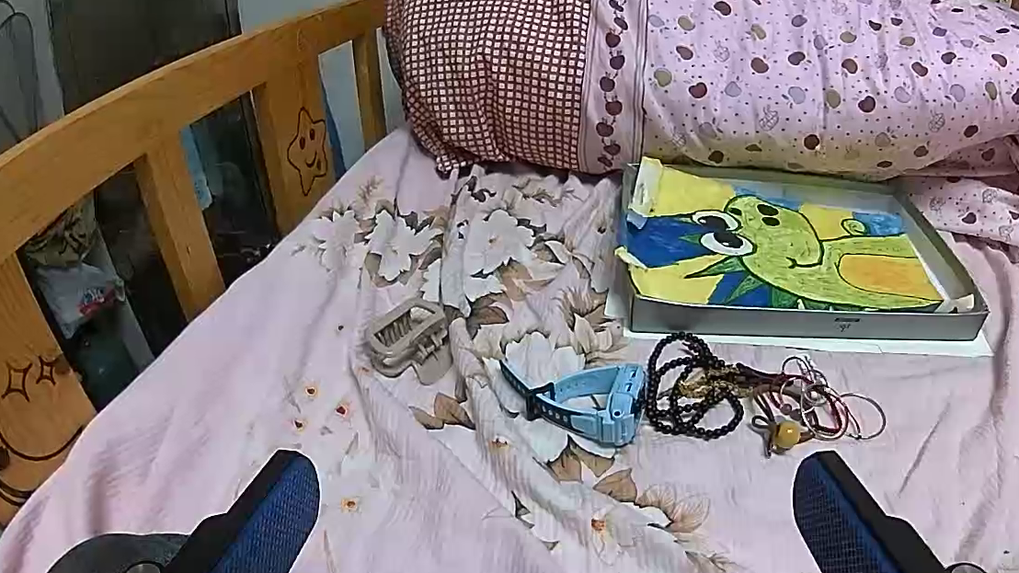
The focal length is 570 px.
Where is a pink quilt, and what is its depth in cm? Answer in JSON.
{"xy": [503, 568], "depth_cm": 27.1}
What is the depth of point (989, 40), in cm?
46.0
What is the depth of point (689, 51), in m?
0.562
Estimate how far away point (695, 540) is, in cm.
29.3
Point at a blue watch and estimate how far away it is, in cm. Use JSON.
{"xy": [621, 382], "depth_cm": 35.9}
